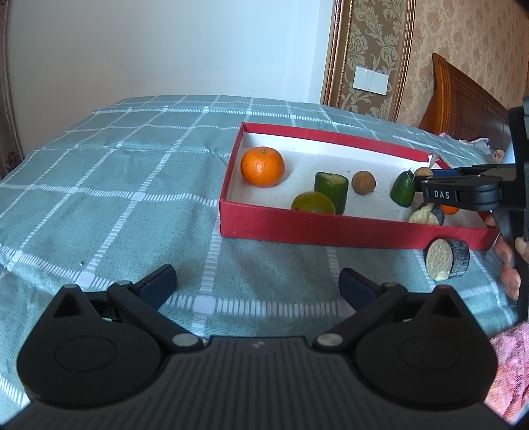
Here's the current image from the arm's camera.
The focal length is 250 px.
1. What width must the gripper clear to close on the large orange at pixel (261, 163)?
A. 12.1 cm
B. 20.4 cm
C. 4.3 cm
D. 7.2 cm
C
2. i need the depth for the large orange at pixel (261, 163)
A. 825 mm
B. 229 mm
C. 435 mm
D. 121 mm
B
